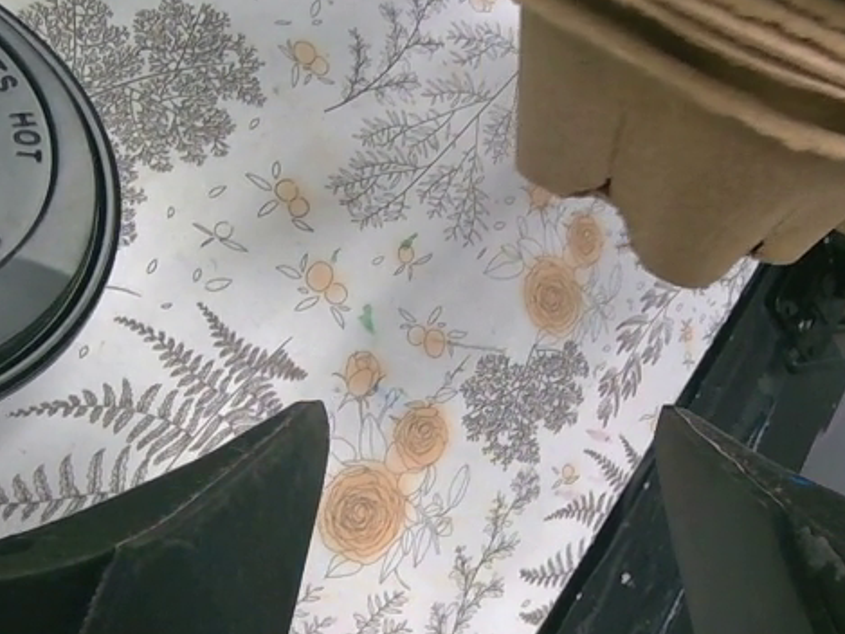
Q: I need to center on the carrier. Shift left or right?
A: right
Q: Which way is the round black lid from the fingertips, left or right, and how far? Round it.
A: left by 9 cm
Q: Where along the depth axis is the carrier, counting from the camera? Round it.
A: about 11 cm
